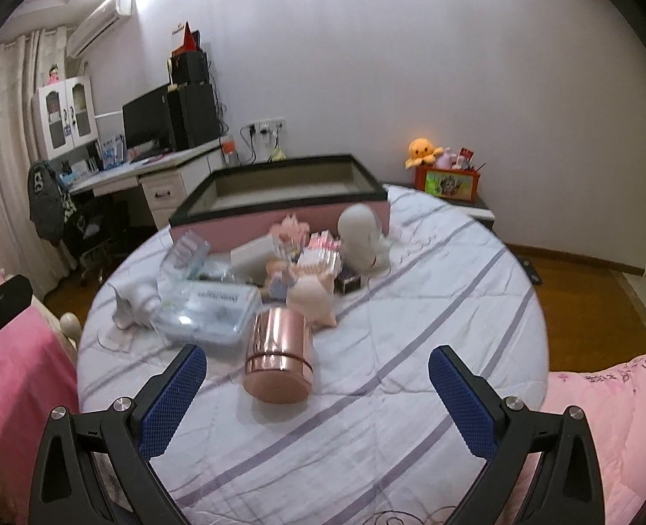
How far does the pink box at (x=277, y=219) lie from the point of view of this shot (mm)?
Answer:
312mm
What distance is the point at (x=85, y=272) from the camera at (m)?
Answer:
1.570m
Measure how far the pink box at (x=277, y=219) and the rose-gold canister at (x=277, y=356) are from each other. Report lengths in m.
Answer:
0.194m
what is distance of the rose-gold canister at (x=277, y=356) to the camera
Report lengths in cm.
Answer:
15.3cm
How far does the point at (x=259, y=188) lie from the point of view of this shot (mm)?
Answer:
509mm
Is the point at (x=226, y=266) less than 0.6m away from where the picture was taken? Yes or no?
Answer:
Yes
